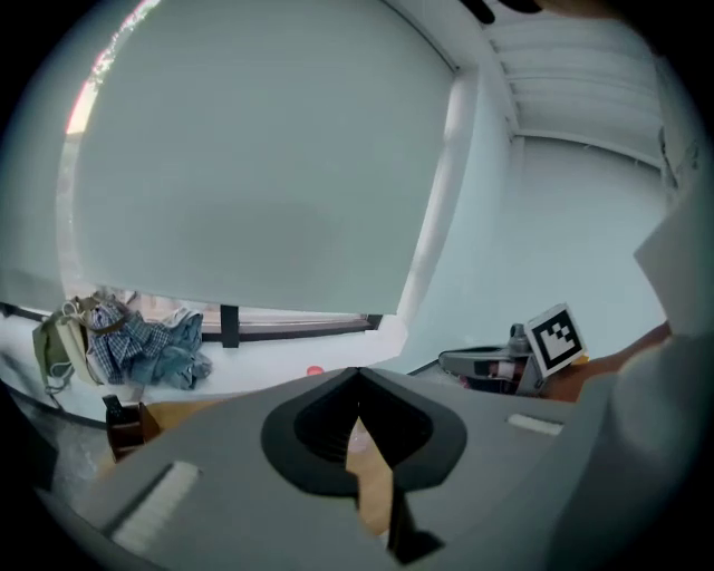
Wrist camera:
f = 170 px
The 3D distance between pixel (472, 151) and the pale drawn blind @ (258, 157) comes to 1.129 meters.
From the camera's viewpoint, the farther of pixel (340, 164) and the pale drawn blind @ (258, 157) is pixel (340, 164).
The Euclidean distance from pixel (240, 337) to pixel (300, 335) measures 0.324 meters.
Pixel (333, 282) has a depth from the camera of 0.767 meters.
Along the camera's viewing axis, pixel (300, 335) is 0.917 meters out.
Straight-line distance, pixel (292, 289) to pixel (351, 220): 0.391 meters.
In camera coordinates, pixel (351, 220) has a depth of 0.705 meters.
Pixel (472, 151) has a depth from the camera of 0.732 meters.
